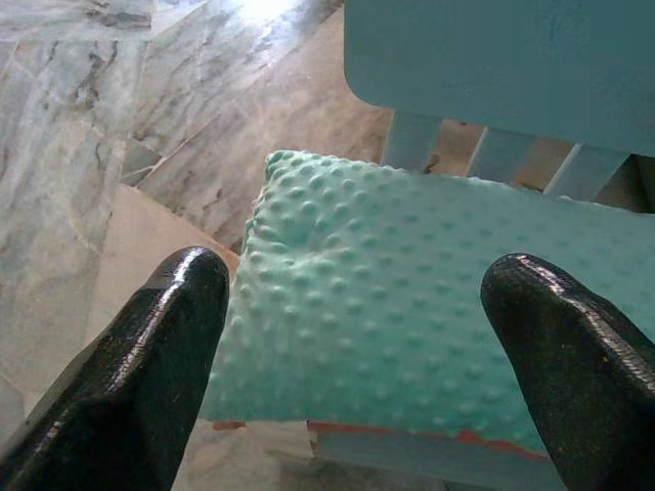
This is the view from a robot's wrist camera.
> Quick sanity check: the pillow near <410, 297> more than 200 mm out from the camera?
yes
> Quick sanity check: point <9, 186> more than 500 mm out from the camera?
yes
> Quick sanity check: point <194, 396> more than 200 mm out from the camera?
no
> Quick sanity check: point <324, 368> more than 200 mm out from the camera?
yes
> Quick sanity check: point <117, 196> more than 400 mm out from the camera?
yes
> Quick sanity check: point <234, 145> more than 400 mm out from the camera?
yes
